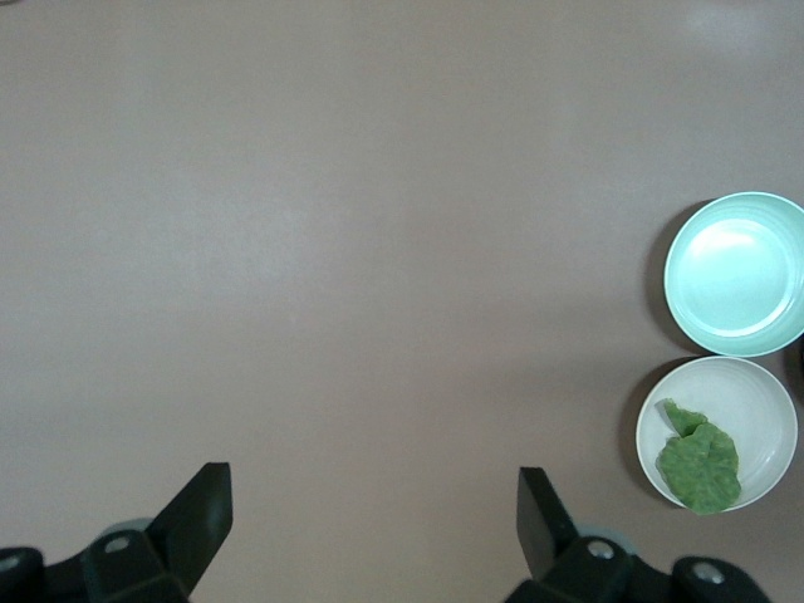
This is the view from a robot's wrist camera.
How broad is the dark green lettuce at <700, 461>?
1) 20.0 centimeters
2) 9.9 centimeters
2

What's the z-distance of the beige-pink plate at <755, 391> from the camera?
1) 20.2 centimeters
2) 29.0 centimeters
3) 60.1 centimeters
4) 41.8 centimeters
3

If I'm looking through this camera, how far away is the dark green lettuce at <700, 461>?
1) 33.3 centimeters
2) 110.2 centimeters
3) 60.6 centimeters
3

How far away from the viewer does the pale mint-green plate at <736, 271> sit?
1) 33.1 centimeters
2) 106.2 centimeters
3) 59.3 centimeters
3

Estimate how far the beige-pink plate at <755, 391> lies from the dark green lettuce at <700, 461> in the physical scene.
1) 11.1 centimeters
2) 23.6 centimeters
1

